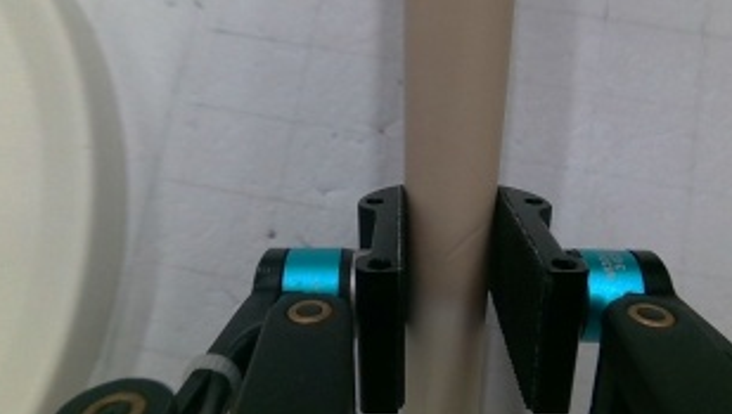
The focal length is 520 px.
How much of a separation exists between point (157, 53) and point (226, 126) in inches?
1.05

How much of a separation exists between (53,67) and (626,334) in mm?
130

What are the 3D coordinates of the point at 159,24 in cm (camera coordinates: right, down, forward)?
(-5.2, -4.6, 13.3)

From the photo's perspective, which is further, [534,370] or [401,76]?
[401,76]

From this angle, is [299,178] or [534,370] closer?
[534,370]

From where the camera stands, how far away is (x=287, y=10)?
0.429ft

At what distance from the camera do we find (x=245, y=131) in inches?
5.01

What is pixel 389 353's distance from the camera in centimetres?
7.6

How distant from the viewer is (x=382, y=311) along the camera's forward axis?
0.073m

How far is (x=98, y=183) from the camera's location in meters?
0.120

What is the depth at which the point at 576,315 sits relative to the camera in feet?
0.223

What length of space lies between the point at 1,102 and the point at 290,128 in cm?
6.5

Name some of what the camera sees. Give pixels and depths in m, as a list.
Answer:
- pale wooden utensil handle [456, 147]: 0.088 m

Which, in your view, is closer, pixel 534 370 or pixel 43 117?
pixel 534 370

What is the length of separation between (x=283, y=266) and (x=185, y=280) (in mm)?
56

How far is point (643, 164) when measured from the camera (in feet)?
0.385

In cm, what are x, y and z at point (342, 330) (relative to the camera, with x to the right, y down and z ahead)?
(-0.3, 1.5, 6.4)

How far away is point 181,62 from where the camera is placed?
131 millimetres
